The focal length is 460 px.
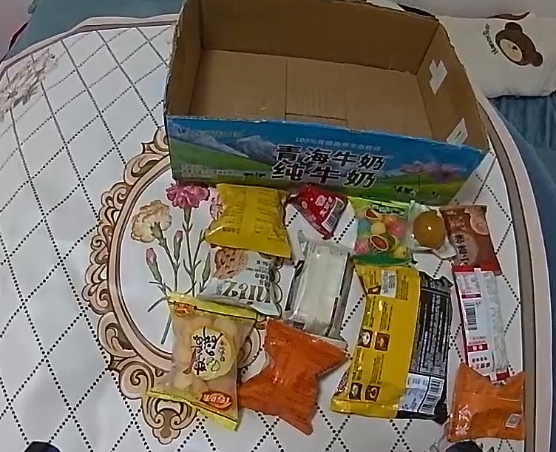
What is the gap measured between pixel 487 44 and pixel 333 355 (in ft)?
3.709

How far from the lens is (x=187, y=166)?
1.518 feet

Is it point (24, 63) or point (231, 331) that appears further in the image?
point (24, 63)

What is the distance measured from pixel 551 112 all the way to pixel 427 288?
1.034m

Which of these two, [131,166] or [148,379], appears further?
[131,166]

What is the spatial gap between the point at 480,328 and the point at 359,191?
202 mm

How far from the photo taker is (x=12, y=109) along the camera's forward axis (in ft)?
1.890

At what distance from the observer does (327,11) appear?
1.812 feet

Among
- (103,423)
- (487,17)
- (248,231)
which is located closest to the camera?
(103,423)

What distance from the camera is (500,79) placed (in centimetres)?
113.9

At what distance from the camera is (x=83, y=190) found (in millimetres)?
486

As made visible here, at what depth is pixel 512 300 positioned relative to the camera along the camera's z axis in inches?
19.23

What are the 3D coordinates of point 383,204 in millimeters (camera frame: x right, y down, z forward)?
(118, -26, 503)

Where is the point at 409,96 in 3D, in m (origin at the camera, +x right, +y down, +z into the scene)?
(0.181, -0.183, 0.595)

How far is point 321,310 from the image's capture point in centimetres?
44.2

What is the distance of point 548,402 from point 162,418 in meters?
0.451

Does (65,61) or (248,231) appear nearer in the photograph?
(248,231)

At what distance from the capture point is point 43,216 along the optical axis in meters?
0.467

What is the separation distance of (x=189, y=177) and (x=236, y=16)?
0.246m

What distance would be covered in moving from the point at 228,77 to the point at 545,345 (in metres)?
0.529

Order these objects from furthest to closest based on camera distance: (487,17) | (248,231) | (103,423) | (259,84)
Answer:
(487,17), (259,84), (248,231), (103,423)

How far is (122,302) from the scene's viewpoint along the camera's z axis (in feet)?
1.403

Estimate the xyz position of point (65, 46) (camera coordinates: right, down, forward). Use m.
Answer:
(-0.333, -0.305, 0.641)
